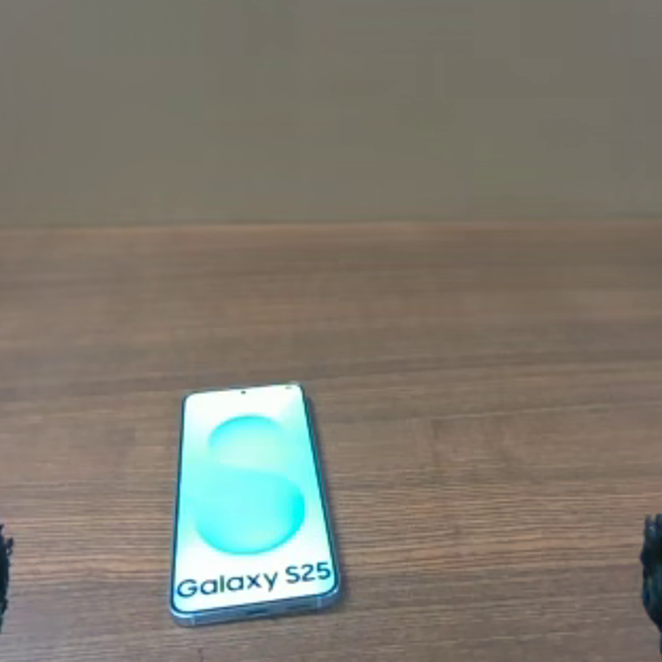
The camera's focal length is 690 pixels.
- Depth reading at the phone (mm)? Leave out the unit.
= 288
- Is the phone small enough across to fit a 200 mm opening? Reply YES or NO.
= YES
